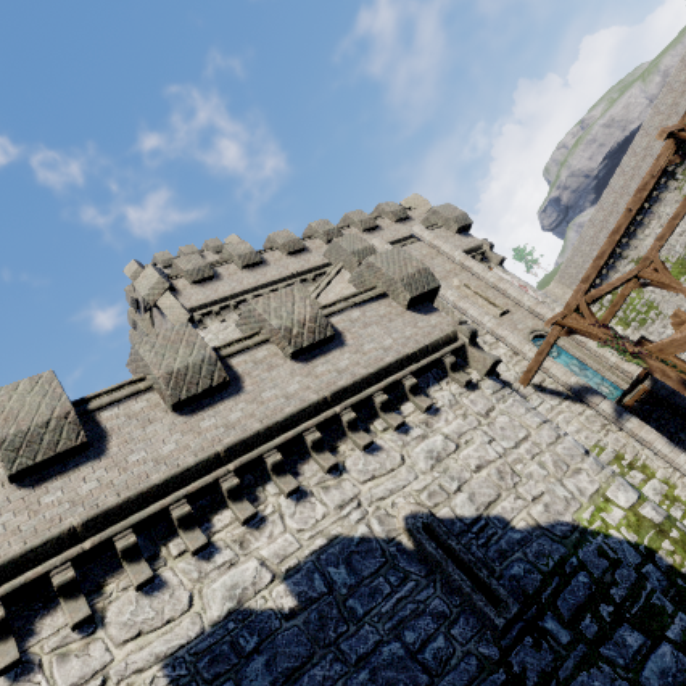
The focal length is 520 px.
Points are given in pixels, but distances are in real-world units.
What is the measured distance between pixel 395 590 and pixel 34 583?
5771mm

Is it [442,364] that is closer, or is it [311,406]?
[311,406]

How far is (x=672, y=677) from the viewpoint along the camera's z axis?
9234 millimetres

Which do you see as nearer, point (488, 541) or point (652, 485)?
point (488, 541)

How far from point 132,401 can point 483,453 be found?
7.58 meters

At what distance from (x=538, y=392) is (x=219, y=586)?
14.8 metres

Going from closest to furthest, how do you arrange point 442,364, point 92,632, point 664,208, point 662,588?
point 92,632 → point 662,588 → point 442,364 → point 664,208

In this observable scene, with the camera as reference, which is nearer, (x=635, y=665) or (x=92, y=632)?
(x=92, y=632)

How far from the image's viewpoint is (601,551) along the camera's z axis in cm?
1067

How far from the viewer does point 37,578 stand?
755 cm

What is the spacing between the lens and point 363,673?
8115 millimetres

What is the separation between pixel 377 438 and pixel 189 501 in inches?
167

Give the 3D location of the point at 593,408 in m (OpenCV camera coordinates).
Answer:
(8.85, 2.26, 19.70)

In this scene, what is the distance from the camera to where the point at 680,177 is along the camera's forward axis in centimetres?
3864

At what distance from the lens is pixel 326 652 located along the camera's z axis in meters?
8.19

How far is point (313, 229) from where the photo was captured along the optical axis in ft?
101

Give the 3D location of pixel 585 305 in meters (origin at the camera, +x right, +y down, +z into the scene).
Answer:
(7.59, -1.27, 17.22)

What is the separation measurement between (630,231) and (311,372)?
38.9 metres

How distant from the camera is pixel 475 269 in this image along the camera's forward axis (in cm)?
2476

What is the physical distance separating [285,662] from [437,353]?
7729 mm

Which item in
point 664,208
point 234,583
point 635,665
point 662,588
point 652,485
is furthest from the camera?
point 664,208

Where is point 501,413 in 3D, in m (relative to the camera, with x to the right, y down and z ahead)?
(3.70, 1.62, 12.85)

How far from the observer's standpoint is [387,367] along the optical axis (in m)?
12.4
